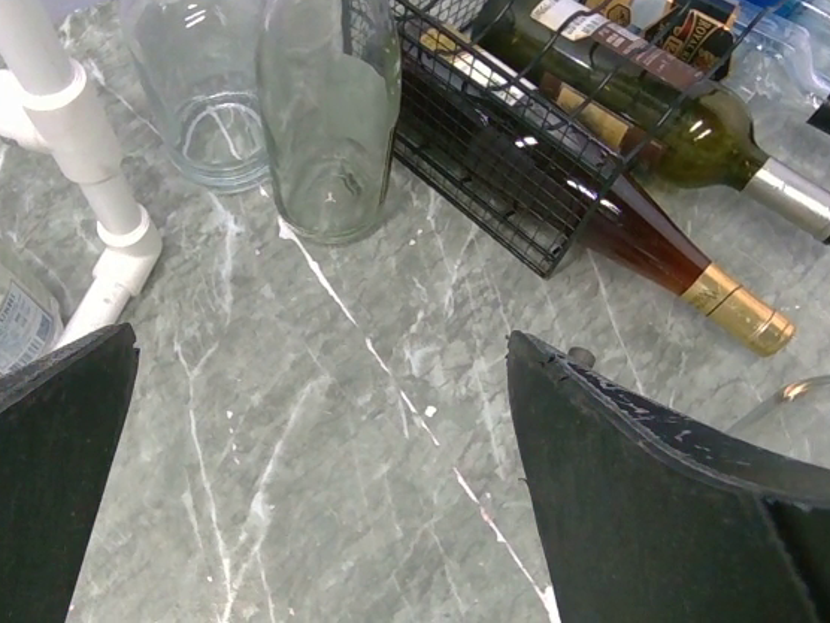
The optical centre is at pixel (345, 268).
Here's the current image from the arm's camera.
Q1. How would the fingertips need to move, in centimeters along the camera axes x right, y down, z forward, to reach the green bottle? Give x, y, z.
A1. 20.1, -13.8, 28.9

